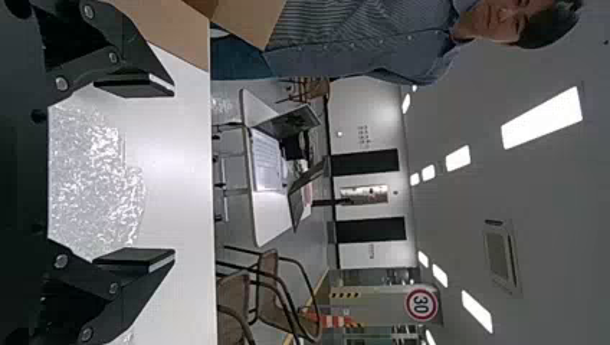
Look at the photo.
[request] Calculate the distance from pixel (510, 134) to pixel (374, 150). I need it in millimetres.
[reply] 4691 millimetres or so.
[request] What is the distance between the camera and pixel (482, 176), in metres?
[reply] Maybe 4.135 metres.
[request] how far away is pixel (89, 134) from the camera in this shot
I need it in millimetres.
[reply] 317 millimetres or so.
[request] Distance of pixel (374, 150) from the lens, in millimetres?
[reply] It's about 7887 millimetres away.
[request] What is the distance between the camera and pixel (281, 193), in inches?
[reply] Somewhere near 59.5 inches.
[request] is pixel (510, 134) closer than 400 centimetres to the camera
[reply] yes
